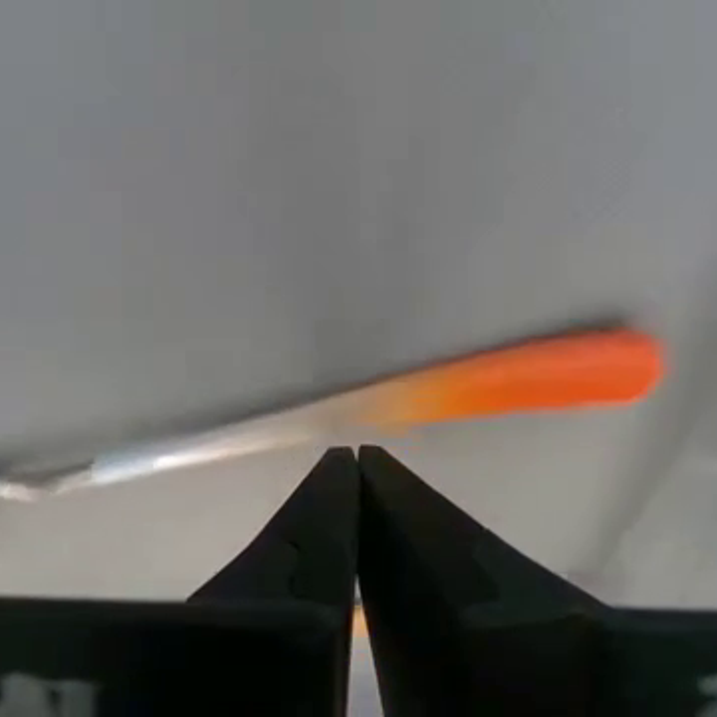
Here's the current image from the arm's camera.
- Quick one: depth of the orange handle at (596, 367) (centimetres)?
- ~11.7cm
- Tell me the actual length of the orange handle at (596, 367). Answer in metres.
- ~0.054m
